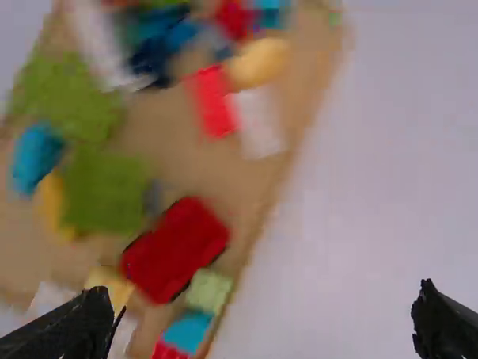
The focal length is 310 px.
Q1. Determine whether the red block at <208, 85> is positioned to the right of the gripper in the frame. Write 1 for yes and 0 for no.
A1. 0

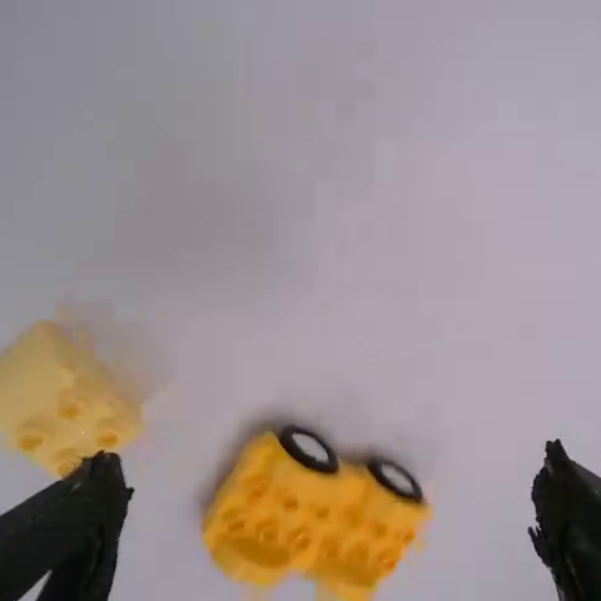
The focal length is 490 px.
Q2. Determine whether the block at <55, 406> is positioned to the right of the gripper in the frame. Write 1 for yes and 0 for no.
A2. 0

